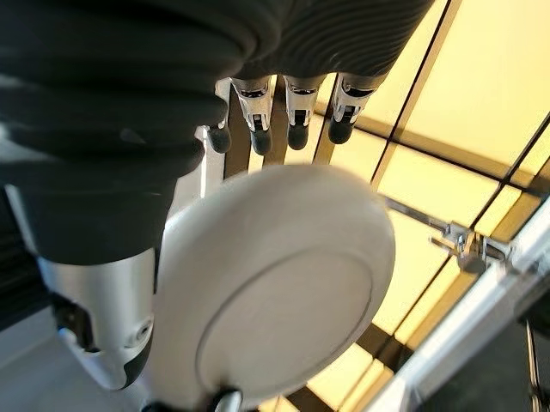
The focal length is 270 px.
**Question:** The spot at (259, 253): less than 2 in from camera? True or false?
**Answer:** False.

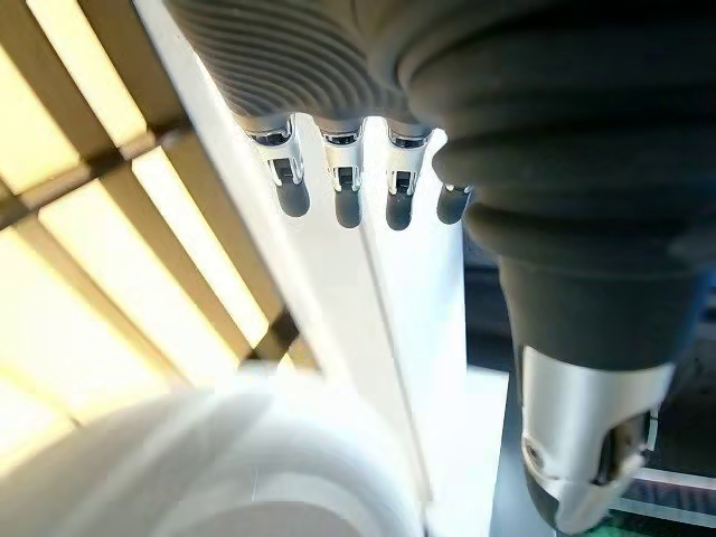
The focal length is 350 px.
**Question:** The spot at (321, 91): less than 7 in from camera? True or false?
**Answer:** True.

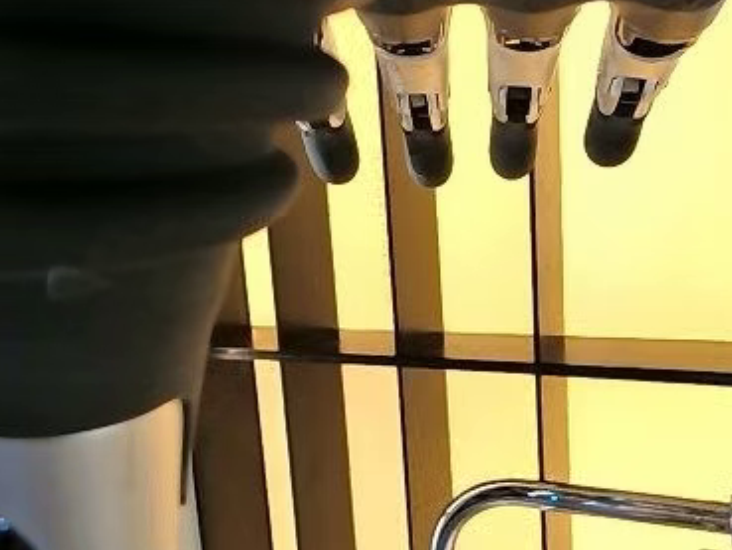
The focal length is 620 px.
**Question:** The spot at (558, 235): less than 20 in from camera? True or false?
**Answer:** False.

